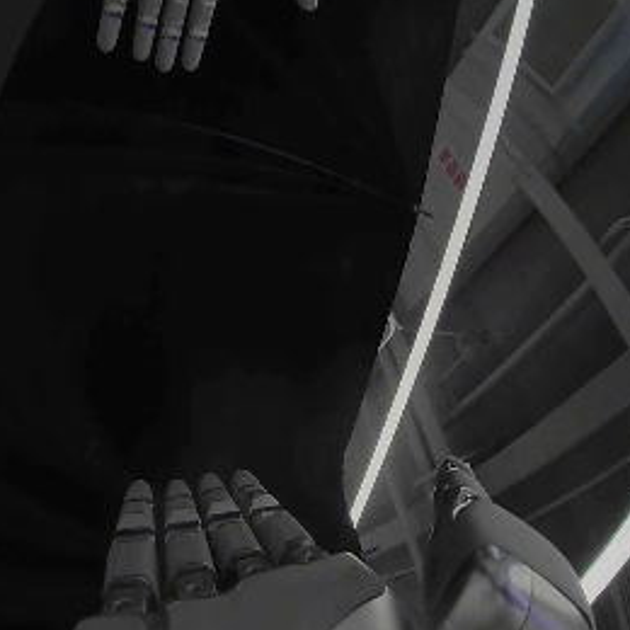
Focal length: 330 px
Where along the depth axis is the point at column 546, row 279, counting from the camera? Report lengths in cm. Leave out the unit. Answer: 200.2
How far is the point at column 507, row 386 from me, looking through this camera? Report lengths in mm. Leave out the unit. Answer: 2384
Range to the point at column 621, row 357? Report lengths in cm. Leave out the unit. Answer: 163.5
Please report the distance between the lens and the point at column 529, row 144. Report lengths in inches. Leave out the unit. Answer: 71.6
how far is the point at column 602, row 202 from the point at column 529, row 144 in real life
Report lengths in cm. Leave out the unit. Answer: 56.5
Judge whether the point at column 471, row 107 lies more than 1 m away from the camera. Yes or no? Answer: Yes.
